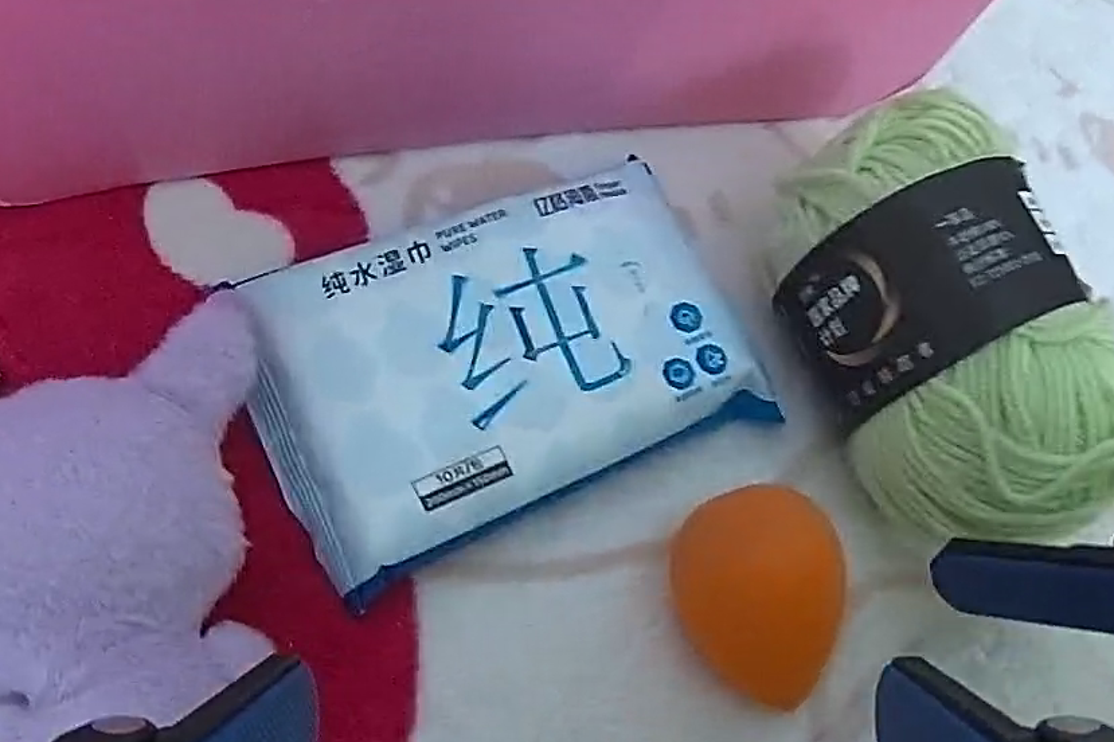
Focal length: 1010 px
- Rejecting the object shown higher in the frame, which of the green yarn or the orange teardrop sponge would be chosen?
- The orange teardrop sponge
- If the purple plush and the orange teardrop sponge were packed into a tray keeping their left-to-right order from the photo, which end would the orange teardrop sponge go in, right or left?
- Right
- If each object's y is its pixel distance from the top edge of the image, which is farther from zero, the orange teardrop sponge or the green yarn?
- The orange teardrop sponge
- An arrow drawn on the photo from the purple plush to the green yarn points which way horizontally, right or left?
- Right
- If the picture were rotated 90 degrees to the left, would the green yarn sit above or below the orange teardrop sponge?
- Above
